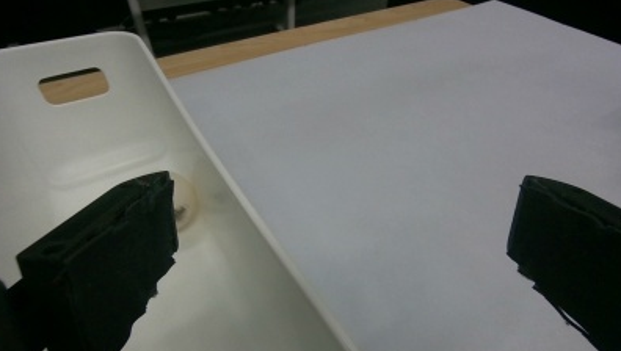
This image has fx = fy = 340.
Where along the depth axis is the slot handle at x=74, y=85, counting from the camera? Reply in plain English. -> Depth: 37.5 cm.
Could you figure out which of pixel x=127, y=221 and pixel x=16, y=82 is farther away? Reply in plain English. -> It's pixel x=16, y=82.
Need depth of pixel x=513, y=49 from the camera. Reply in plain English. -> 46.3 cm from the camera.
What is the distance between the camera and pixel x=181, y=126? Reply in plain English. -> It's roughly 18.3 cm from the lens.
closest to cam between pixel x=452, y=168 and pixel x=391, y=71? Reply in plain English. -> Pixel x=452, y=168 sits closer.
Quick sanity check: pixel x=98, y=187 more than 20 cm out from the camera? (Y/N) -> Y
